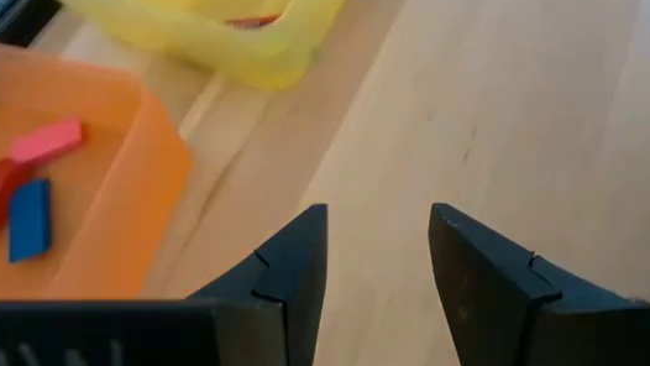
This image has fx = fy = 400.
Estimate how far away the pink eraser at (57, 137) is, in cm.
24.7
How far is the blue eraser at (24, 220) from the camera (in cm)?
24.4
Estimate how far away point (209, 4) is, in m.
0.292
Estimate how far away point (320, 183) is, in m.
0.234
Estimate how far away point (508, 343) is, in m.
0.064
